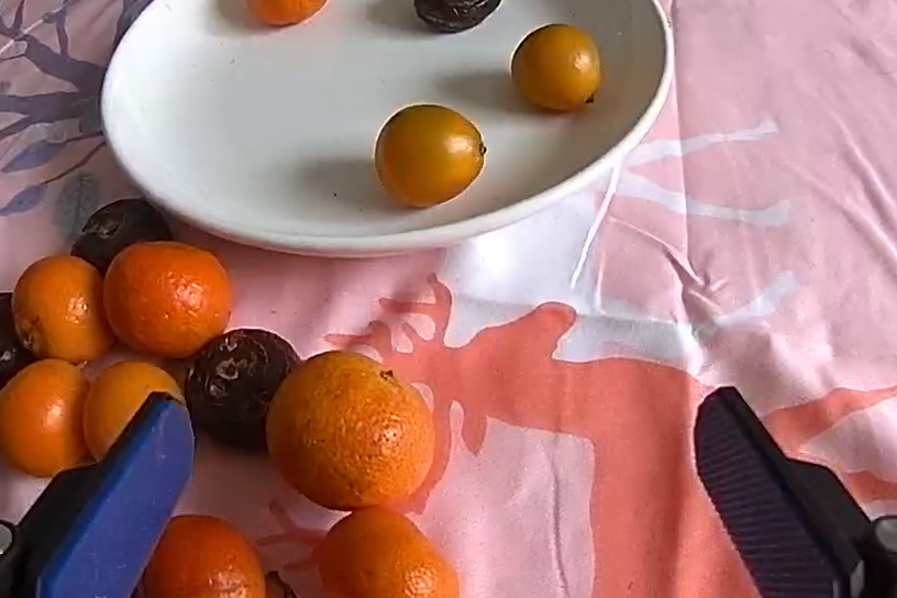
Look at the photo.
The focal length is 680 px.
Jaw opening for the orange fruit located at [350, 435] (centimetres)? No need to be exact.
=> 4 centimetres
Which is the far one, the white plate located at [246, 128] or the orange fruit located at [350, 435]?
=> the white plate
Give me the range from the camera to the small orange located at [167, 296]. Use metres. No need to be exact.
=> 0.20 metres
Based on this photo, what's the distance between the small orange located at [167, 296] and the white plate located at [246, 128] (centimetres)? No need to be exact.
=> 11 centimetres
